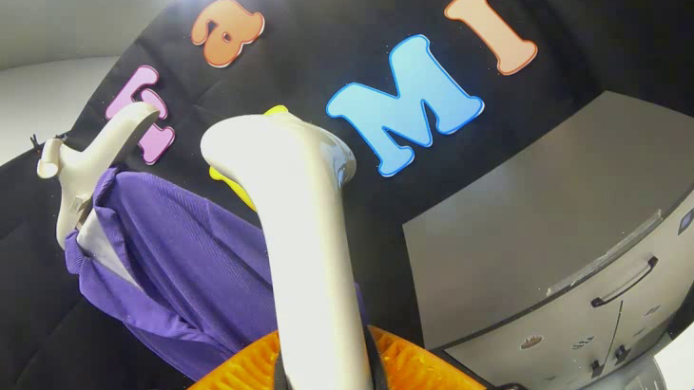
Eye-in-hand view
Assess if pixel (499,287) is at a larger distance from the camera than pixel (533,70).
No.

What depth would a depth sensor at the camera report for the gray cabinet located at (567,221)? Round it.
0.34 m.

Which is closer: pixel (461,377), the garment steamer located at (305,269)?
Pixel (461,377).

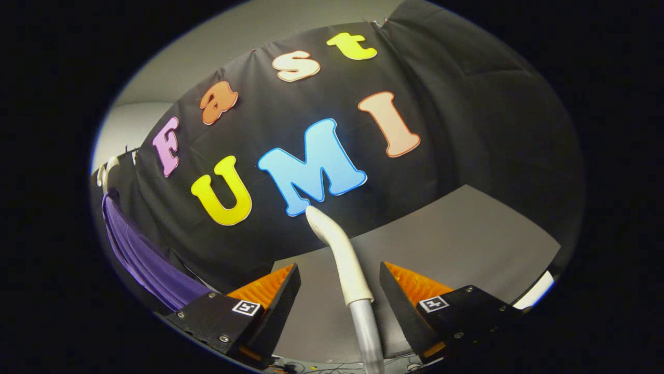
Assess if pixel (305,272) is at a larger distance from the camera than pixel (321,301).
Yes.

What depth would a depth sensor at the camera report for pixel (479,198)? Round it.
0.27 m.

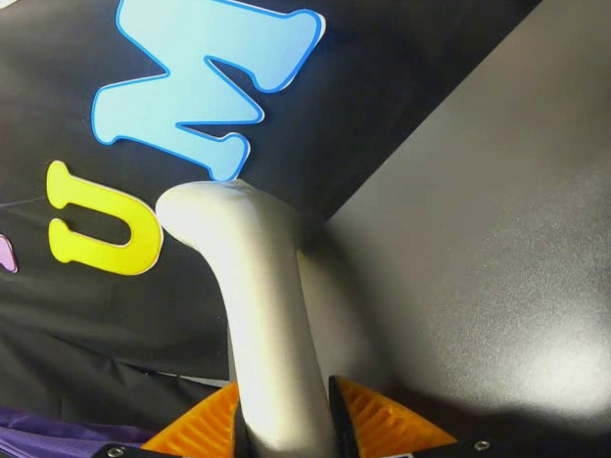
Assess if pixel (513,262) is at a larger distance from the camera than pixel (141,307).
No.

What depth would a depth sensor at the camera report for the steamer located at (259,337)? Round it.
0.11 m.

